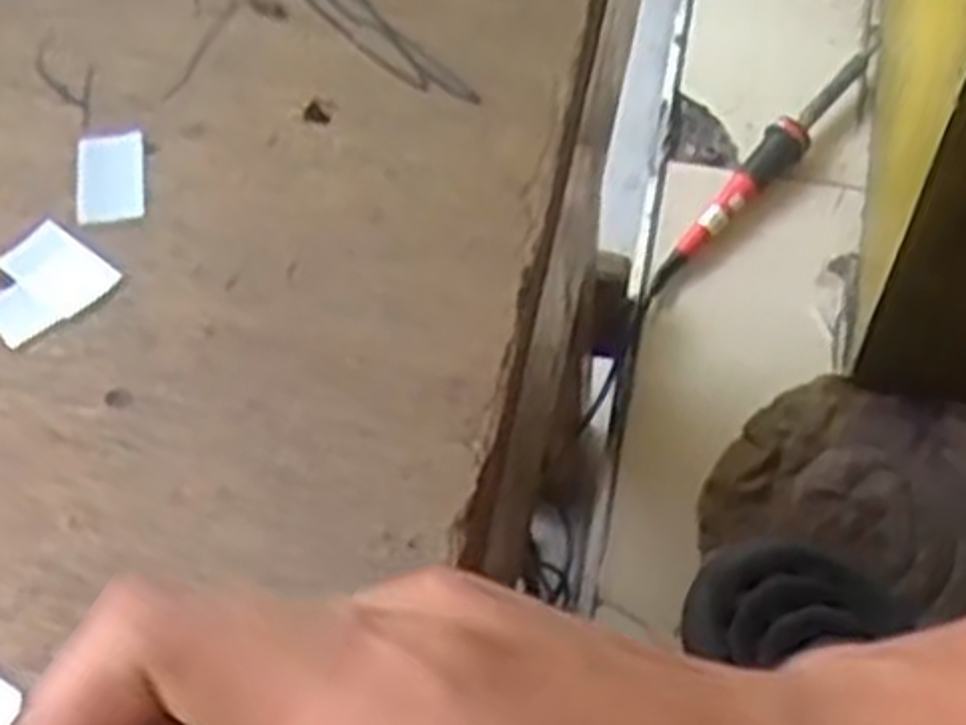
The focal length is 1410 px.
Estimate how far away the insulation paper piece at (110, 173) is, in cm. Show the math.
Edges: (110, 134), (110, 226)
True size parallel to the image plane ≈ 2.2 cm
Size in the image = 226 - 134 = 92 px
Depth = focal length × true size / size in the image = 1410 × 2.2 / 92 = 33.7 cm
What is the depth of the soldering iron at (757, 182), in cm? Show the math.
Edges: (872, 57), (647, 284)
True size parallel to the image plane ≈ 21.2 cm
Size in the image = √((872 - 647)² + (284 - 57)²) = 320 px
Depth = focal length × true size / size in the image = 1410 × 21.2 / 320 = 93.4 cm
